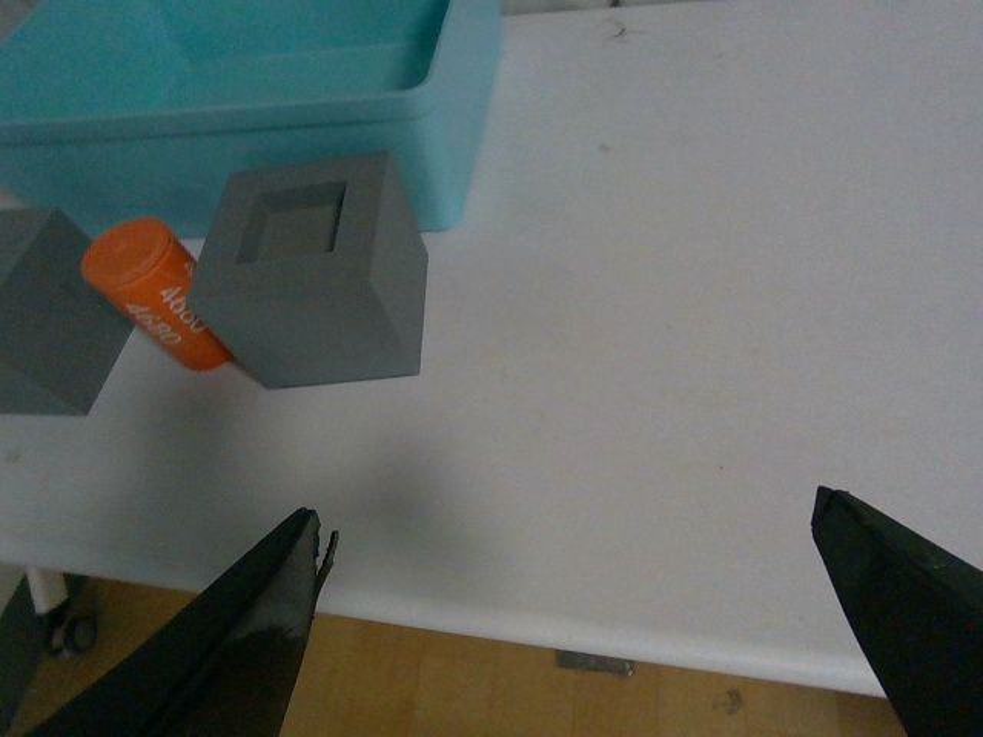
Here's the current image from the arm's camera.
### Before grasping the box at <309, 284>, should you move the gripper right?
No.

### How far must I push the gripper forward so the fingertips line up with the orange cylinder?
~21.1 cm.

### Distance the end effector must still advance to come level with the box at <309, 284>?
~18.1 cm.

### The orange cylinder - right of the hand or not?
No.

